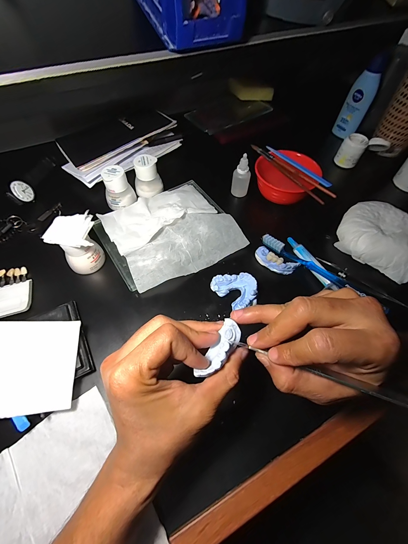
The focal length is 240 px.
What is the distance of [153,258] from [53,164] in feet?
1.005

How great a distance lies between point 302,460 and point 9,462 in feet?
0.943

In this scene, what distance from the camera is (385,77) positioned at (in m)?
0.472

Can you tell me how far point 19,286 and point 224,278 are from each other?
0.921 feet

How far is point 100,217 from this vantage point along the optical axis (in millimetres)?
361

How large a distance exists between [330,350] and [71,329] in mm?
269

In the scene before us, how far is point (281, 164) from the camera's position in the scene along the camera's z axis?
0.403 m

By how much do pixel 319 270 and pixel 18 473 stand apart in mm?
406

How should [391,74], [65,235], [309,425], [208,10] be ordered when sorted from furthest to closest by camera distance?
[391,74], [208,10], [65,235], [309,425]

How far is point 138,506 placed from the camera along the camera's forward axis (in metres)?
0.164

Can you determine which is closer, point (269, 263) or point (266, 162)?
point (269, 263)

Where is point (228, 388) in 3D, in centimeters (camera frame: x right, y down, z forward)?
(2.0, 9.4, 19.0)

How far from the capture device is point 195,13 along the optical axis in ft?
1.047

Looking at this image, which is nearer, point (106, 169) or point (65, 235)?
point (65, 235)

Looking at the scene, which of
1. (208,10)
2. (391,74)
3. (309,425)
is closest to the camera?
(309,425)

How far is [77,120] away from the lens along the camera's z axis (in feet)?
1.678

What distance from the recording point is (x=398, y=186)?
1.509 feet

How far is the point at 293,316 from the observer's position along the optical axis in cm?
17.1

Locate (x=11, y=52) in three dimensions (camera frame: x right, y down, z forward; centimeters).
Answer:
(-31.9, -36.4, 39.2)

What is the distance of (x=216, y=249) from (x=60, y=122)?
0.445m

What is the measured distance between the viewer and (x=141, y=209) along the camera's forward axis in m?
0.383

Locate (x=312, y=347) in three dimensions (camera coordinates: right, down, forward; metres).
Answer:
(0.070, 0.049, 0.153)

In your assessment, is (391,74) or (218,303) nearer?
(218,303)
